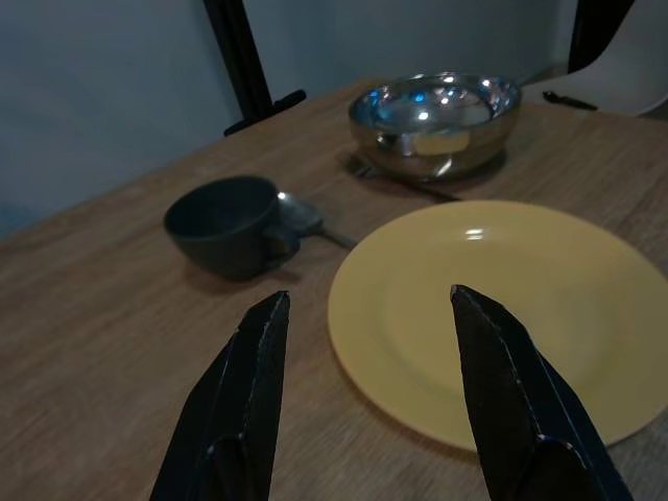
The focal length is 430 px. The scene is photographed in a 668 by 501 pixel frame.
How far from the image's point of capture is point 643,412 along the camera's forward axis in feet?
0.709

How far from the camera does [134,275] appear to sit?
0.406m

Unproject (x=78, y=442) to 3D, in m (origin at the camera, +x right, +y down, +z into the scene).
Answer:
(-0.165, 0.124, 0.269)

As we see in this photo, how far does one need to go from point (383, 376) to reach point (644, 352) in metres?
0.151

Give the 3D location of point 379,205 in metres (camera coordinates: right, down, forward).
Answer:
(0.042, -0.043, 0.425)

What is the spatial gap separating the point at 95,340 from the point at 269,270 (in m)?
0.151

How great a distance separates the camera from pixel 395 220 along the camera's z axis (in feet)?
1.213

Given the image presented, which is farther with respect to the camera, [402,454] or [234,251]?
[234,251]

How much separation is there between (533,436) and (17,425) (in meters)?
0.346

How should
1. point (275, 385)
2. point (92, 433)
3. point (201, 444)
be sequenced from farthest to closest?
point (92, 433) > point (275, 385) > point (201, 444)

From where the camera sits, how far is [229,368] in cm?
7.7

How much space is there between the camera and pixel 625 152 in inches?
16.69

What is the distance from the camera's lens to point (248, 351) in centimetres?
8.1

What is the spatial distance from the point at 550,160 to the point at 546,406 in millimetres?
429

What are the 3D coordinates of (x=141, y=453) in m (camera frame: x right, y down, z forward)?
(-0.118, 0.124, 0.255)

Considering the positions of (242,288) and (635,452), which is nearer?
(635,452)

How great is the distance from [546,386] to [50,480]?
29.6 centimetres

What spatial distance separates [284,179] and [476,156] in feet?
0.728

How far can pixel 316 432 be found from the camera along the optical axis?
0.244m

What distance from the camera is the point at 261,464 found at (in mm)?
76

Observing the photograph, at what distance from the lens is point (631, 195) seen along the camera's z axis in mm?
366

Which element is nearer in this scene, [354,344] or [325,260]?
[354,344]

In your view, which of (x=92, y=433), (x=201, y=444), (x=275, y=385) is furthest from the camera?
(x=92, y=433)
